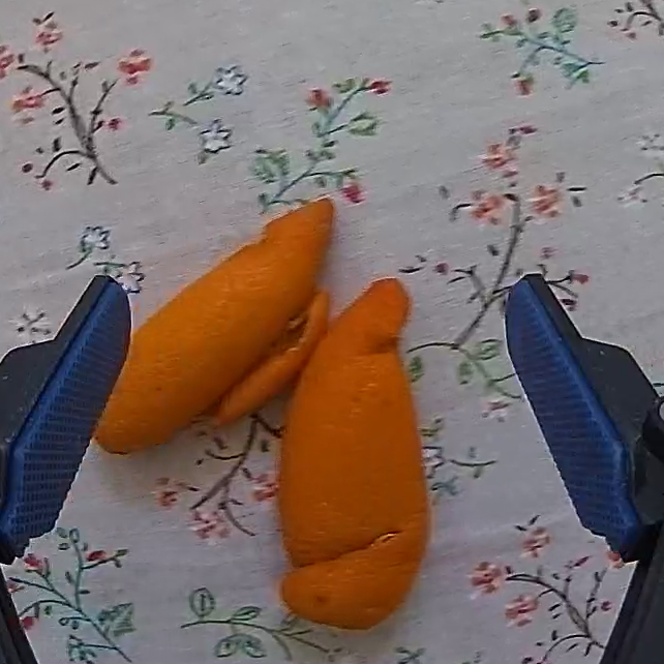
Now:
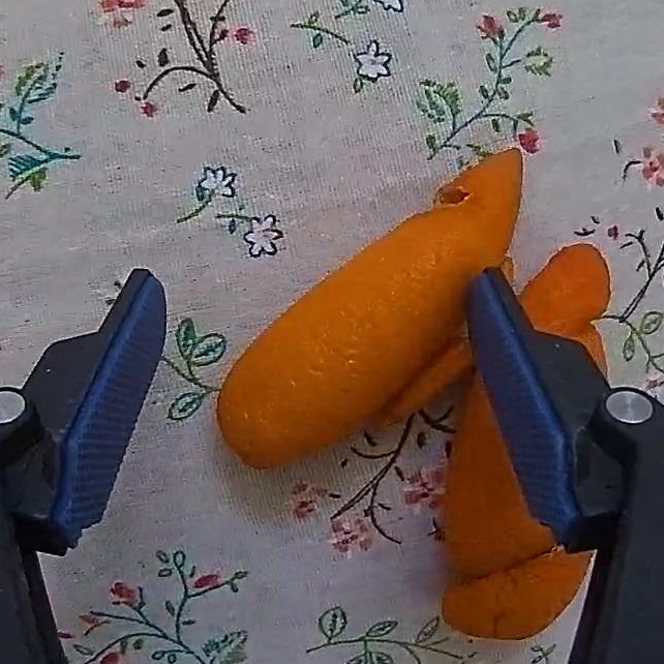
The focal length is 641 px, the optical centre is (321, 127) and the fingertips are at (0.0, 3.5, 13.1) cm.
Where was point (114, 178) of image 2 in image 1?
[22, 236]
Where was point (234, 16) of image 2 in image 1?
[108, 109]
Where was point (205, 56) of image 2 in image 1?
[86, 142]
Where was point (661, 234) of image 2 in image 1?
[495, 268]
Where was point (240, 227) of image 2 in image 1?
[112, 271]
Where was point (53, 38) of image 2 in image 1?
out of view
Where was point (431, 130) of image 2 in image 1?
[263, 190]
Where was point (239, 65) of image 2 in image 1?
[111, 147]
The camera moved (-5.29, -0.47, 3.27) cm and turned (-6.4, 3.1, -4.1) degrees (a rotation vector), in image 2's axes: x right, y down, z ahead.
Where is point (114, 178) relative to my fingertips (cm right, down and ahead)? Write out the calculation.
Same point in image 1: (22, 236)
Lens distortion: too large to triangulate
Depth by eye ~ 13.6 cm
Right of the camera ~ -4.6 cm
Down from the camera ~ 1.1 cm
Offset = (right, down, depth) - fingertips = (-4.6, 1.1, 13.6) - (0.0, 3.5, 13.1) = (-4.6, -2.4, 0.5) cm
Between the fingers? no
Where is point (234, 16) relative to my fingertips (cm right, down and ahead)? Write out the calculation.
Same point in image 1: (108, 109)
Lens distortion: small
Corrected for the turn = (108, 109) rotated by (6.4, -3.1, 4.1) degrees = (71, 19)
Disparity in x = 71 - 234 = -163 px
Pixels from centre = 71 - 321 = -250 px
Depth = (focal length * move right - pixels from centre * move ahead) / disparity = (641 * (-5.29) - (-250) * 3.27) / (-163) = (-3390.89 - (-817.5)) / (-163) = -2573.39 / (-163) = 15.8 cm
Right of the camera = (x - centre x) * depth / focal length = (234 - 321) * 15.8 / 641 = -2.1 cm
Down from the camera = (y - centre y) * depth / focal length = (16 - 127) * 15.8 / 641 = -2.7 cm
Offset = (right, down, depth) - fingertips = (-2.1, -2.7, 15.8) - (0.0, 3.5, 13.1) = (-2.1, -6.2, 2.7) cm
Between the fingers? no
